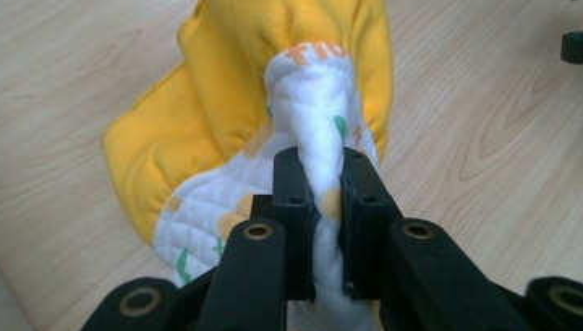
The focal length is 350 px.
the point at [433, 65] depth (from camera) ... 0.306m.
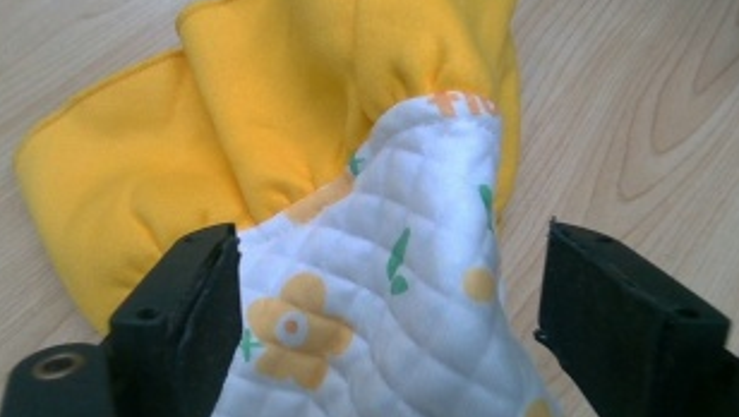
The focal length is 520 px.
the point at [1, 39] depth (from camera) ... 0.214m.
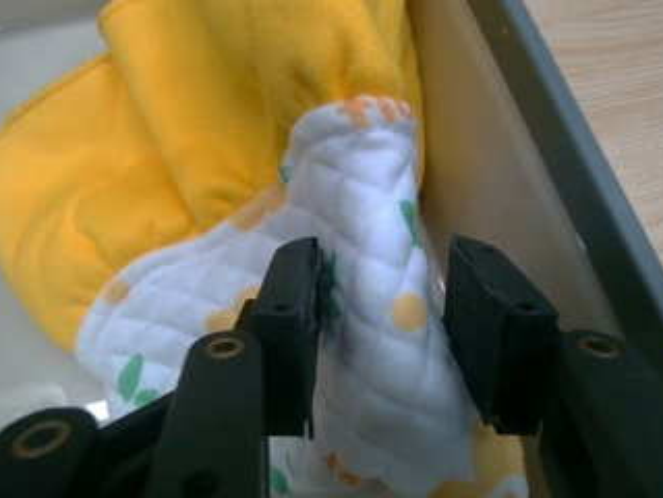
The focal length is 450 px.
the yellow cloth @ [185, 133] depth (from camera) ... 0.130m.
